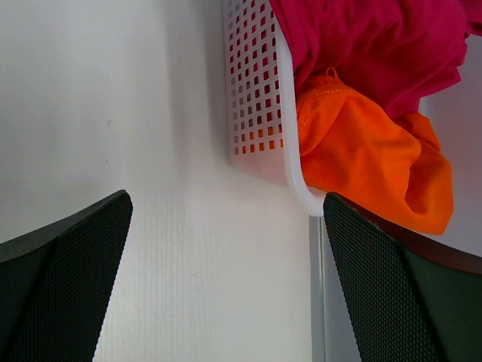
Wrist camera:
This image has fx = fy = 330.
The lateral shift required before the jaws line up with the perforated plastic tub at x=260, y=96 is 2.5 cm right.
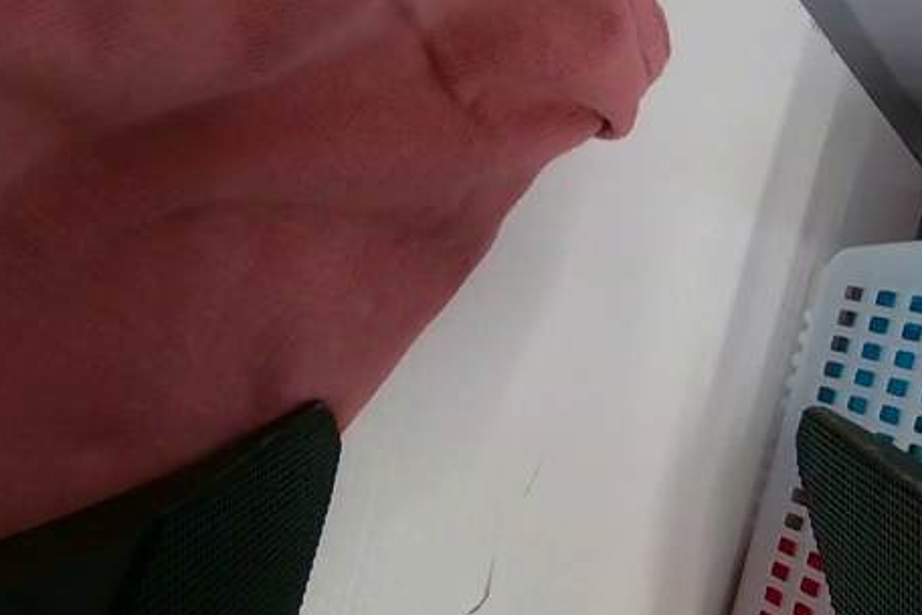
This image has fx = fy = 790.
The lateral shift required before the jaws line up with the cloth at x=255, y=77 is 4.4 cm left.
